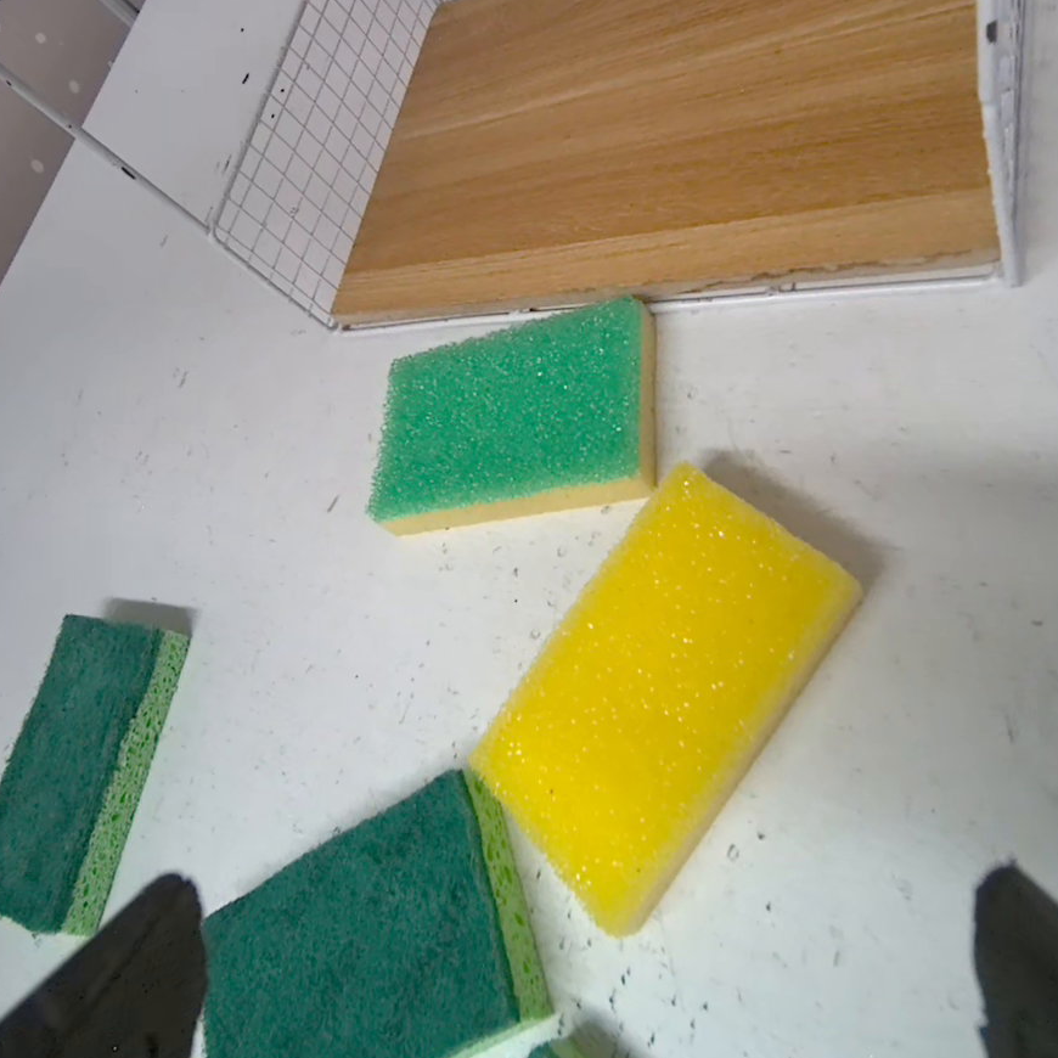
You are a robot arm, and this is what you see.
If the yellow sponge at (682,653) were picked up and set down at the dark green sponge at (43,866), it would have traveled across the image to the left.
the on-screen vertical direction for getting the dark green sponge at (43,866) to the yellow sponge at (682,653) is up
